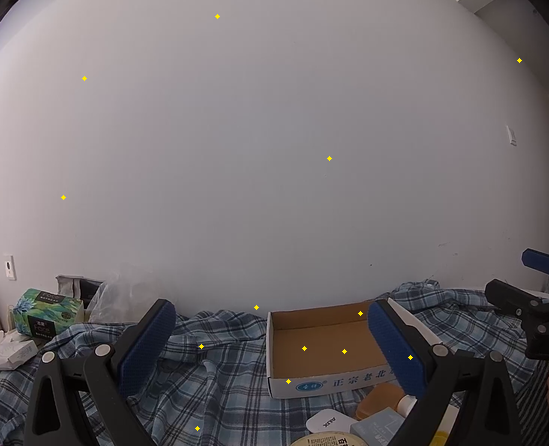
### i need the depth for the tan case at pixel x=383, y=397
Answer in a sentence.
The image puts the tan case at pixel x=383, y=397 at a depth of 0.161m.

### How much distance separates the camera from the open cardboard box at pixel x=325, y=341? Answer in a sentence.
The scene depth at the open cardboard box at pixel x=325, y=341 is 0.340m.

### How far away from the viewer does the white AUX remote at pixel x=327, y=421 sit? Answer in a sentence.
The scene depth at the white AUX remote at pixel x=327, y=421 is 0.151m.

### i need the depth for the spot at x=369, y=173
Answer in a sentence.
From where the picture was taken, the spot at x=369, y=173 is about 0.515m away.

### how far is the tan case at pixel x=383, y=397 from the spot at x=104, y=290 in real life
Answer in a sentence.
Measured point to point, the spot at x=104, y=290 and the tan case at pixel x=383, y=397 are 0.437m apart.

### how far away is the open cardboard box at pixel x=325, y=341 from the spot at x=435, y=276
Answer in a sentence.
Measured point to point, the spot at x=435, y=276 and the open cardboard box at pixel x=325, y=341 are 0.413m apart.

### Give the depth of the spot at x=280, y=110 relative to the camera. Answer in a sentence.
The spot at x=280, y=110 lies at roughly 0.502m from the camera.

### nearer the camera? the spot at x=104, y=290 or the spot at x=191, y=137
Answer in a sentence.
Between the spot at x=191, y=137 and the spot at x=104, y=290, the nearer to the camera turns out to be the spot at x=104, y=290.

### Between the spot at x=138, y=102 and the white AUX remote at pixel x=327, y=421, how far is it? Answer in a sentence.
The straight-line distance between the white AUX remote at pixel x=327, y=421 and the spot at x=138, y=102 is 0.718m.

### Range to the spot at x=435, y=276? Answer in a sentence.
In camera coordinates, the spot at x=435, y=276 has a depth of 0.519m.

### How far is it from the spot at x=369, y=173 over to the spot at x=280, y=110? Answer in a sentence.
From the spot at x=369, y=173 to the spot at x=280, y=110 it is 0.261m.

